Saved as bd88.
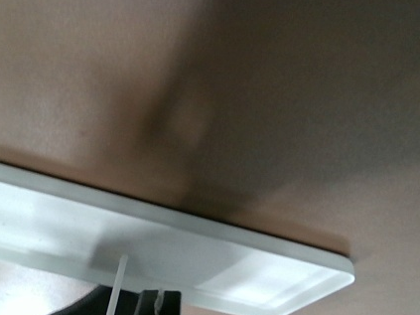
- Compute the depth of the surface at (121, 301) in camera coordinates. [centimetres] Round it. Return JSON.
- {"answer_cm": 24}
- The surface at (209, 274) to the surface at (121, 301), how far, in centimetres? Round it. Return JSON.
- {"answer_cm": 6}
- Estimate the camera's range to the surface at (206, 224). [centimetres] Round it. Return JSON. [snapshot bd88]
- {"answer_cm": 19}
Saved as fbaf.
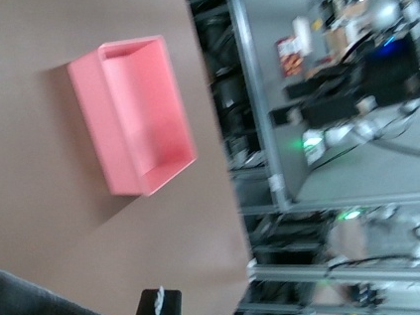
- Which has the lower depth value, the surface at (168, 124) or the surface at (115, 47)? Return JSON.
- {"answer": "surface at (115, 47)"}
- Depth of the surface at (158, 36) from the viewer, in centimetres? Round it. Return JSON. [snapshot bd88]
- {"answer_cm": 11}
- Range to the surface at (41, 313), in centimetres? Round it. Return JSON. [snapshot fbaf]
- {"answer_cm": 21}
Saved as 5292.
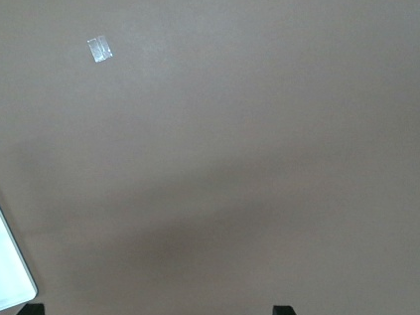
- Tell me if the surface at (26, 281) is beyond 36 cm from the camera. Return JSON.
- {"answer": true}
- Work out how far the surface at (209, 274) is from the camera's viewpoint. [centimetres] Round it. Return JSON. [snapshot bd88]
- {"answer_cm": 24}
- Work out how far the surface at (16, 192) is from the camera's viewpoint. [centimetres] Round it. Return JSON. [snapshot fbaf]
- {"answer_cm": 65}
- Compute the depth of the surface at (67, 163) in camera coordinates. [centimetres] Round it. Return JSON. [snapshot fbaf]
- {"answer_cm": 77}
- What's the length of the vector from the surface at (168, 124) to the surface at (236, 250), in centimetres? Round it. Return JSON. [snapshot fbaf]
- {"answer_cm": 66}
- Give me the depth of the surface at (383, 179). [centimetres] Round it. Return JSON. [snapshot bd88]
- {"answer_cm": 16}
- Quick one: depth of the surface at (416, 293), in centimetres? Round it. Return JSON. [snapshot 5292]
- {"answer_cm": 61}
